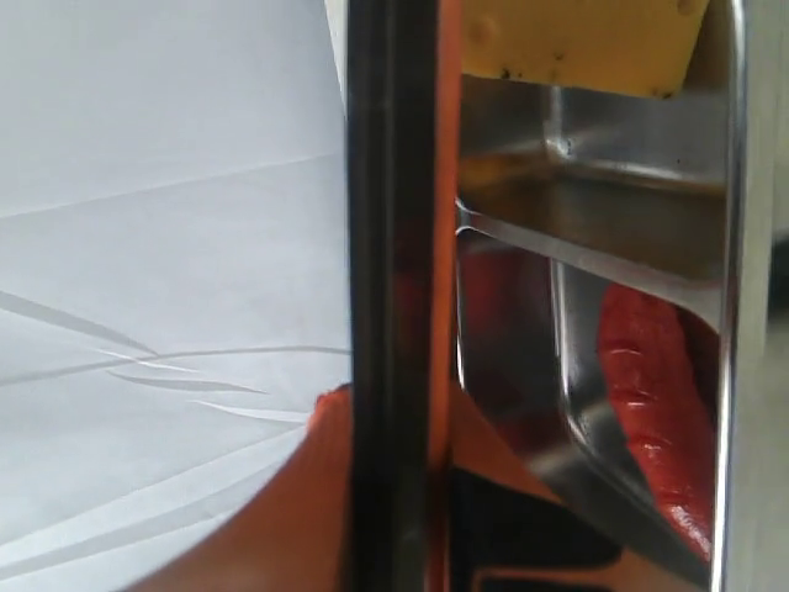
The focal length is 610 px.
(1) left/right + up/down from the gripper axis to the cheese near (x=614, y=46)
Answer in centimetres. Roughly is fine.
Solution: The in-plane displacement from the gripper axis to the cheese near (x=614, y=46) amounts to 6 centimetres right and 7 centimetres up.
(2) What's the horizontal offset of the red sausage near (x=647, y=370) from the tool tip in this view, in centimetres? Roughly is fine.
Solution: The lateral shift required before the jaws line up with the red sausage near (x=647, y=370) is 8 centimetres right.
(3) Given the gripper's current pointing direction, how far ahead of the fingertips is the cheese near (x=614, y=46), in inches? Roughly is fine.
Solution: Depth-wise, along the approach, the cheese near (x=614, y=46) lies in front of the fingers by 3 inches.
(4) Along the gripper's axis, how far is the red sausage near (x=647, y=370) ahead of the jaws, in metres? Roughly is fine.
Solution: In the pointing direction, the distance still to close between the jaws and the red sausage near (x=647, y=370) is 0.07 metres.
